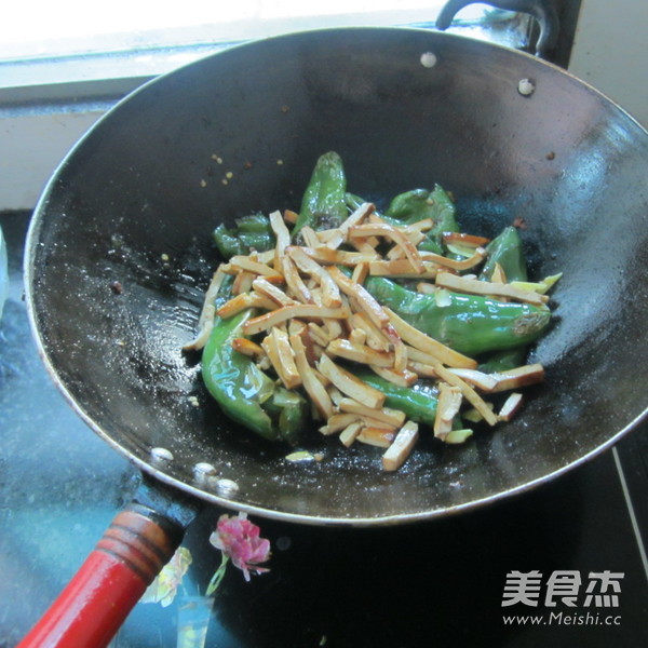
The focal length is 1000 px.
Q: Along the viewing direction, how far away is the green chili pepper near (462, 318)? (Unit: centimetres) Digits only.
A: 50.7
